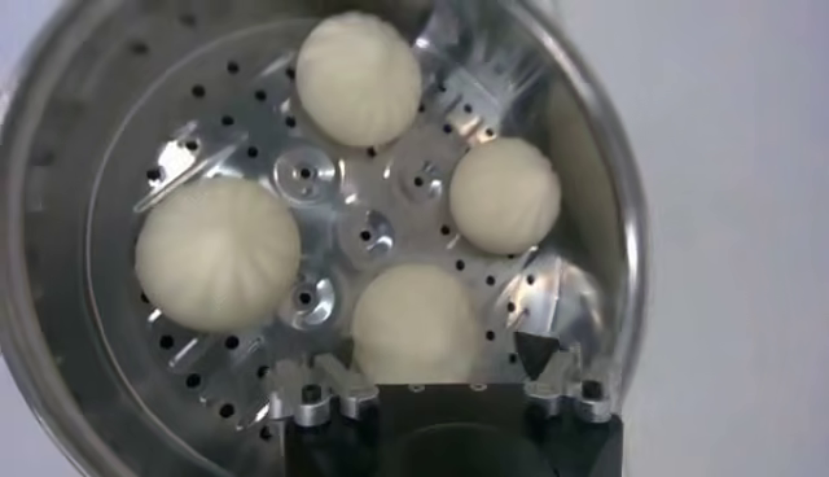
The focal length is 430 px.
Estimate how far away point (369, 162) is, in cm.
26.7
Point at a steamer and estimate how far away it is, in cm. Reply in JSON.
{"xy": [52, 156], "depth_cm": 16.9}
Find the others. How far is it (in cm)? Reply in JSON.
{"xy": [218, 253], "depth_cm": 18.3}
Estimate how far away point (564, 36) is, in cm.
24.8
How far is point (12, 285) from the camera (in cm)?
14.3
